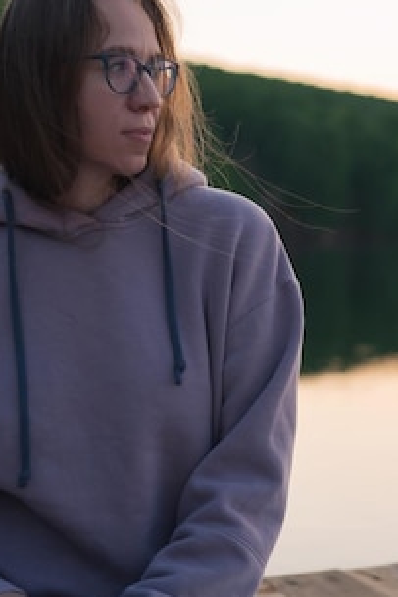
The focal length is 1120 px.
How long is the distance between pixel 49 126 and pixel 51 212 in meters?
0.14

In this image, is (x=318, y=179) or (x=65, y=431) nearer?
(x=65, y=431)

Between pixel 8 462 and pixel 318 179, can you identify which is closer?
pixel 8 462

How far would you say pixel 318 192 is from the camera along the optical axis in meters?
49.2

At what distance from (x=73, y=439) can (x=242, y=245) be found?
383 millimetres

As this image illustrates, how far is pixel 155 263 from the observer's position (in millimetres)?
1738

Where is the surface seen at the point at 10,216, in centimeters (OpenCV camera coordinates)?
(-29, -13, 174)

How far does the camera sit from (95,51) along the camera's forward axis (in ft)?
5.36

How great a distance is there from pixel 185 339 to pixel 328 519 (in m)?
4.81

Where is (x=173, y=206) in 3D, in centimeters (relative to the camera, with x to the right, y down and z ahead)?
(-4, -15, 176)

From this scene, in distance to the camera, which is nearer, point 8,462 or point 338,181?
point 8,462

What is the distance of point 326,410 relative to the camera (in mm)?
9737

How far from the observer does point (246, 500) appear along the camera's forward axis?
1.61 metres

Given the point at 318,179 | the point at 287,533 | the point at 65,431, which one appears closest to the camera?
the point at 65,431

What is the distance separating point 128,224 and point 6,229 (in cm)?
19

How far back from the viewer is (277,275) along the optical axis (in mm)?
1733

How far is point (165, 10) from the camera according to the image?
174 cm

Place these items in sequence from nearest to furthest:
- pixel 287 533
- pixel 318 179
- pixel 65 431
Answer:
pixel 65 431 → pixel 287 533 → pixel 318 179

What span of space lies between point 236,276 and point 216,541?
0.39 m

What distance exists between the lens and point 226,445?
64.1 inches

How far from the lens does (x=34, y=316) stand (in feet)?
5.57

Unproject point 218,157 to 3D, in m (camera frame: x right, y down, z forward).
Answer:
(0.03, -0.25, 1.97)

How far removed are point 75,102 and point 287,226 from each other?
1633 inches
